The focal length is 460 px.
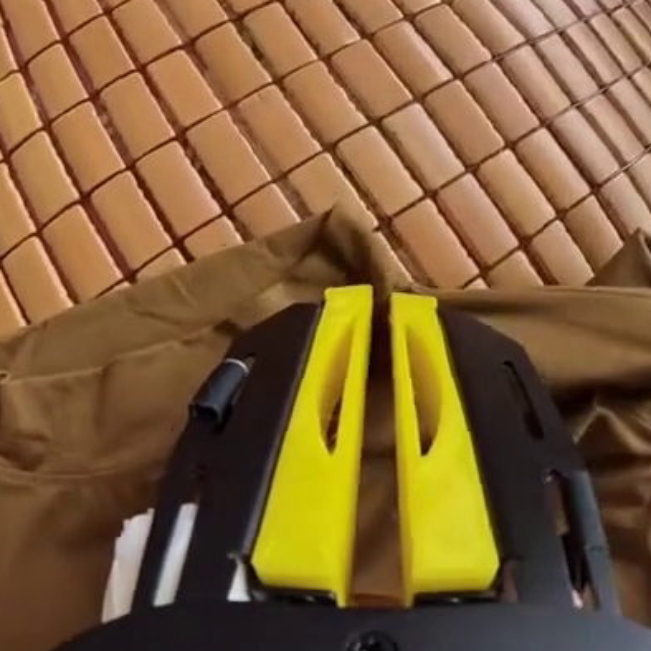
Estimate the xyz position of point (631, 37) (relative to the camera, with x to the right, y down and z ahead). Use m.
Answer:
(0.191, -0.183, 0.218)

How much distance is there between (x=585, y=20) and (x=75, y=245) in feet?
1.011

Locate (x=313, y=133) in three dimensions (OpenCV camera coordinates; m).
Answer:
(-0.007, -0.086, 0.200)

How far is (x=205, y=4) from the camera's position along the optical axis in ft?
0.665

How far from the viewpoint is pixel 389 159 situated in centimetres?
20.1

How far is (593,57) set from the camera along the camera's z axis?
21.4cm

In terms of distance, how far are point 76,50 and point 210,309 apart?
0.513ft

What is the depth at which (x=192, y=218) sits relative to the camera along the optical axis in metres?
0.195

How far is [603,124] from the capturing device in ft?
0.691

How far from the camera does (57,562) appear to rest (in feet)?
0.588

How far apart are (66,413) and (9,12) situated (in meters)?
0.226

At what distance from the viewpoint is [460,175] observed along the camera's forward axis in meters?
0.203

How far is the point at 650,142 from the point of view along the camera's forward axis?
21.2cm

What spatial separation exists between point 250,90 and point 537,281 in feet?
0.533

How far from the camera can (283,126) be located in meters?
0.200

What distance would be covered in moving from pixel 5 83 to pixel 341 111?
0.592 feet

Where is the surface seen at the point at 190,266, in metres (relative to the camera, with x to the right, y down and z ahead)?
(-0.056, -0.023, 0.189)

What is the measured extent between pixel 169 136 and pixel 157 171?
0.68 inches
